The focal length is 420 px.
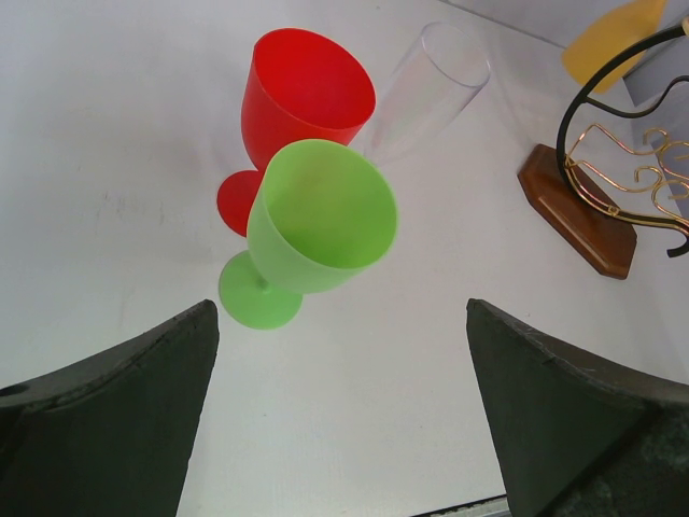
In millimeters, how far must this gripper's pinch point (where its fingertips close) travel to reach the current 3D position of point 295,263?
82

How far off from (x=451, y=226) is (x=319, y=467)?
301 millimetres

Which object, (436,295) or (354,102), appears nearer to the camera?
(354,102)

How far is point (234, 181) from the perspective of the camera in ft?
1.316

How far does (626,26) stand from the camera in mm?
502

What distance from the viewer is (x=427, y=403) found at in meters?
0.401

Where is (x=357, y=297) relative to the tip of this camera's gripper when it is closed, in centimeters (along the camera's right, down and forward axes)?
(1.2, 1.9, 26.3)

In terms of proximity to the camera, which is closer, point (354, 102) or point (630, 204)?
point (354, 102)

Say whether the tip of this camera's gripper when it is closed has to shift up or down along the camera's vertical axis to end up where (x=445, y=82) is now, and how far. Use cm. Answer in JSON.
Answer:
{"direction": "up", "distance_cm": 12.7}

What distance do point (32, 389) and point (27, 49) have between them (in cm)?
42.7

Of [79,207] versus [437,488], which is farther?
[437,488]

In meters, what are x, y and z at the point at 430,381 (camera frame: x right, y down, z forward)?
(0.081, 0.120, 0.410)

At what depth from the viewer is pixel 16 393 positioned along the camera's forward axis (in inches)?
2.80

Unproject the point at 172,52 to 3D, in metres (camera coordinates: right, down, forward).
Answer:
(-0.181, -0.214, 0.430)

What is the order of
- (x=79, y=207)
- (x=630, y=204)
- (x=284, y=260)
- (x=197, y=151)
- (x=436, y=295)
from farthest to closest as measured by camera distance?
(x=630, y=204), (x=436, y=295), (x=197, y=151), (x=79, y=207), (x=284, y=260)

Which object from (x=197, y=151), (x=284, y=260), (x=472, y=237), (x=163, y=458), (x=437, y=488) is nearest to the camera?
(x=163, y=458)

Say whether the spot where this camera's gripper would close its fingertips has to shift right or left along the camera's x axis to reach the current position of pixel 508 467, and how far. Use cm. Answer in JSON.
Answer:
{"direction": "right", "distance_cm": 4.6}

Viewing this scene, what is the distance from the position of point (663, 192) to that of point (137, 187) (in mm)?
856

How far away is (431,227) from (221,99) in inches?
10.51

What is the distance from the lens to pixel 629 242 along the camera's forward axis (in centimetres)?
61.8

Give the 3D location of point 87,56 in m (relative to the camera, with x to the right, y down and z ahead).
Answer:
(-0.244, -0.190, 0.389)

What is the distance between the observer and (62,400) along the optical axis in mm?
68

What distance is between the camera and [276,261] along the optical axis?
0.770ft

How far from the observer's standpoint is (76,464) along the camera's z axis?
71 millimetres

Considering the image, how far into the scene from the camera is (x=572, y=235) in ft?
1.879

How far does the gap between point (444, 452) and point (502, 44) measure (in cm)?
65.6

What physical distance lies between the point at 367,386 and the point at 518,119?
488mm
